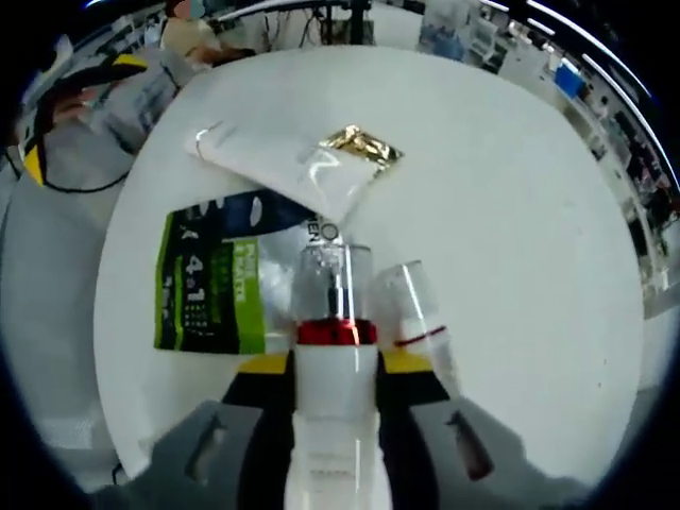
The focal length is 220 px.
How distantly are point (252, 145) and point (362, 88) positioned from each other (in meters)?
0.182

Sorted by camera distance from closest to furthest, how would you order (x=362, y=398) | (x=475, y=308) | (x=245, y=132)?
(x=362, y=398)
(x=475, y=308)
(x=245, y=132)

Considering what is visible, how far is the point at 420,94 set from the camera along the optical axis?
23.3 centimetres

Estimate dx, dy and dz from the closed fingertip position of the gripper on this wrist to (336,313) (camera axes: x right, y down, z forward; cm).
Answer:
(-1.2, -2.9, -3.3)

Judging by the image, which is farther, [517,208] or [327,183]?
[517,208]

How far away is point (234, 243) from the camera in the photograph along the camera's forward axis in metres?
0.143

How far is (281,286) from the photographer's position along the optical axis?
134 millimetres

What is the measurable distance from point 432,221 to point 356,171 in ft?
0.224

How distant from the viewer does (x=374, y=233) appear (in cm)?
15.3

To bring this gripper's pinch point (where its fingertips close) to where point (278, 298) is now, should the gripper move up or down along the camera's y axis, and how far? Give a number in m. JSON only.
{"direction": "up", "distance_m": 0.028}

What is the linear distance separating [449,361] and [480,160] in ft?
0.668

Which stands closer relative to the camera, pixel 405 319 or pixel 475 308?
pixel 405 319

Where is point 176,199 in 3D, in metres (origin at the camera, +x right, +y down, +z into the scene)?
(-0.151, -0.051, 0.165)

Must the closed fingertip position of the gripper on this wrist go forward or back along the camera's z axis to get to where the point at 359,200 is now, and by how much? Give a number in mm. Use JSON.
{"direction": "forward", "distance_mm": 35}

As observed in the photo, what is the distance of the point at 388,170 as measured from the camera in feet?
0.571

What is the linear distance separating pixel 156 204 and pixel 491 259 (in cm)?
30.8

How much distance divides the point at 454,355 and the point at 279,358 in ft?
0.361

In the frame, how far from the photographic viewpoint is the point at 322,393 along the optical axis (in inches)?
3.10

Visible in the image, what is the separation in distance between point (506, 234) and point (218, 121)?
332 mm

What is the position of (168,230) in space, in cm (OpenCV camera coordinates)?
(-14.7, -2.1, 15.2)

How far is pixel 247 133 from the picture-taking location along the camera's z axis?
6.10 inches

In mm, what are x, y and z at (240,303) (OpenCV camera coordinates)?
(-61, 31, 129)

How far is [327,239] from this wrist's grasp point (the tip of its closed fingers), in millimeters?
70

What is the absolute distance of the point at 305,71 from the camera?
254mm

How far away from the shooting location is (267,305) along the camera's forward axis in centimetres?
13.0

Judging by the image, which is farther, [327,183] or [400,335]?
[327,183]

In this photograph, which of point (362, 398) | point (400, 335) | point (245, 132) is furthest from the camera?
point (245, 132)
